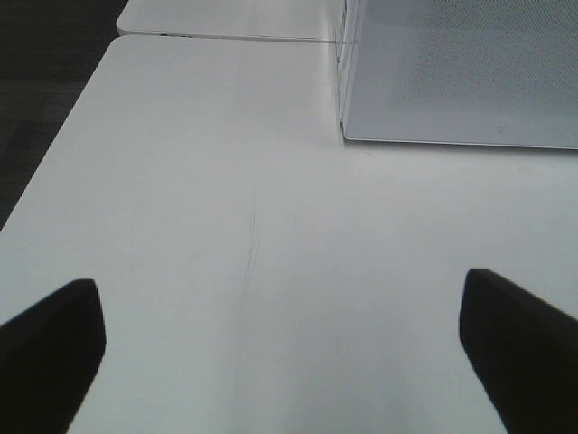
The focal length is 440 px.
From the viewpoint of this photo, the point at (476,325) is 11 cm away.
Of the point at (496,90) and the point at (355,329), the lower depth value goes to the point at (355,329).
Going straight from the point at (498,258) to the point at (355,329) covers 16 cm.
